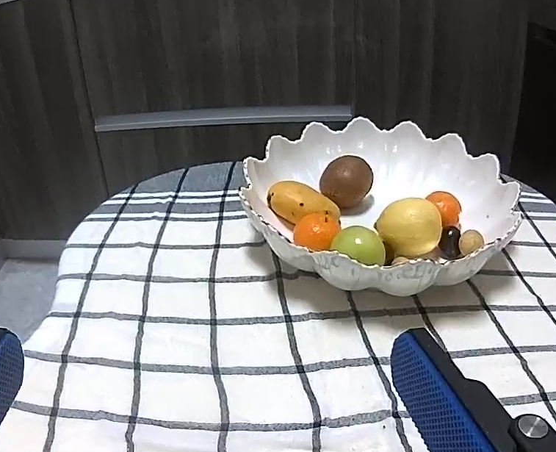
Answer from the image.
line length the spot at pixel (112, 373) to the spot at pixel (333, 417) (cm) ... 17
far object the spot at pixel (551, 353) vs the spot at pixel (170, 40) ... spot at pixel (170, 40)
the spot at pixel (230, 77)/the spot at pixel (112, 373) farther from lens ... spot at pixel (230, 77)
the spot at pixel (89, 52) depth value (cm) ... 87
